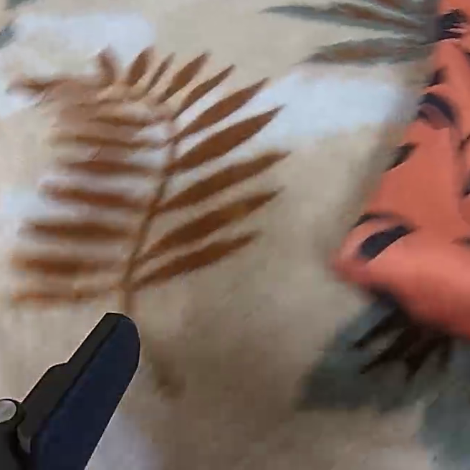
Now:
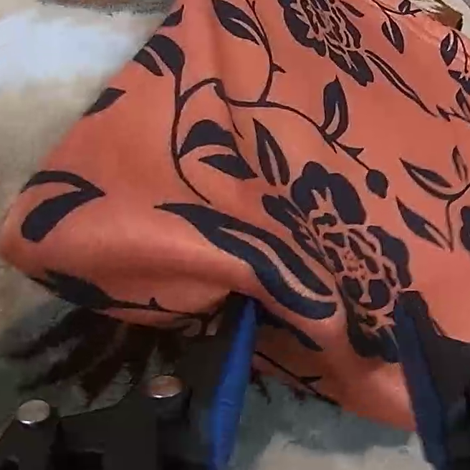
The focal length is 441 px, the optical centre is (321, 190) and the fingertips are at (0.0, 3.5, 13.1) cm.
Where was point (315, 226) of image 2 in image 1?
out of view
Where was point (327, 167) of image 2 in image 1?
out of view
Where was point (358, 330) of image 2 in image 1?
out of view
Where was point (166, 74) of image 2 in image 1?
[444, 127]
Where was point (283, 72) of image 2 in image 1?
out of view
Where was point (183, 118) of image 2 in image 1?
[464, 164]
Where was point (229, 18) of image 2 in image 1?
out of view
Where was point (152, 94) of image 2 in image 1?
[438, 146]
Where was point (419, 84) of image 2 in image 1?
out of view
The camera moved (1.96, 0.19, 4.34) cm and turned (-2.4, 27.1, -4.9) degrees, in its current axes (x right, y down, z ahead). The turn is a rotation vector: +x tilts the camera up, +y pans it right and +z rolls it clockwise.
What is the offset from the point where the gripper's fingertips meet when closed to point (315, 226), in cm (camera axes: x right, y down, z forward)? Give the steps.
Same point in image 1: out of view, so can't triangulate
Depth ~ 14.8 cm
Right of the camera = (x - centre x) * depth / focal length = (315 - 321) * 14.8 / 441 = -0.2 cm
Down from the camera = (y - centre y) * depth / focal length = (226 - 190) * 14.8 / 441 = 1.2 cm
Offset = (right, down, depth) - fingertips = (-0.2, 1.2, 14.8) - (0.0, 3.5, 13.1) = (-0.2, -2.3, 1.7) cm
Between the fingers? no
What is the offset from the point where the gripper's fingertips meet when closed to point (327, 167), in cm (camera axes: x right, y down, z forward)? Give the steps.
Same point in image 1: out of view, so can't triangulate
Depth ~ 16.3 cm
Right of the camera = (x - centre x) * depth / focal length = (327 - 321) * 16.3 / 441 = 0.2 cm
Down from the camera = (y - centre y) * depth / focal length = (167 - 190) * 16.3 / 441 = -0.9 cm
Offset = (right, down, depth) - fingertips = (0.2, -0.9, 16.3) - (0.0, 3.5, 13.1) = (0.2, -4.4, 3.2) cm
Between the fingers? no
